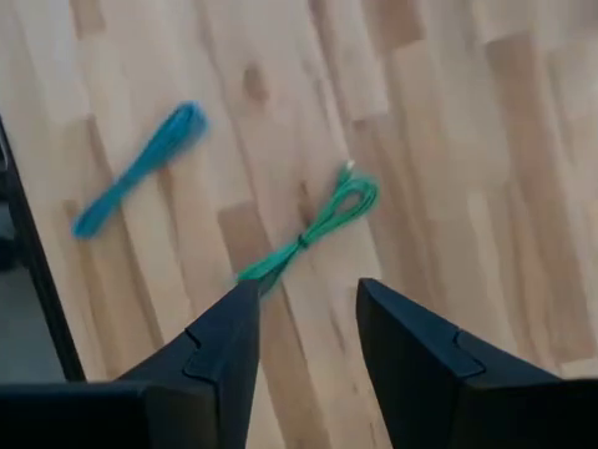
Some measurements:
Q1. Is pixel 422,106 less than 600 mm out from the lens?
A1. Yes.

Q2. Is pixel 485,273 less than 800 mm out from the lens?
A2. Yes.

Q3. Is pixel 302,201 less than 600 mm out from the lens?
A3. Yes.

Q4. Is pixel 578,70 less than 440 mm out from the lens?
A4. Yes.

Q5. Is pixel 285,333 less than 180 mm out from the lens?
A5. No.

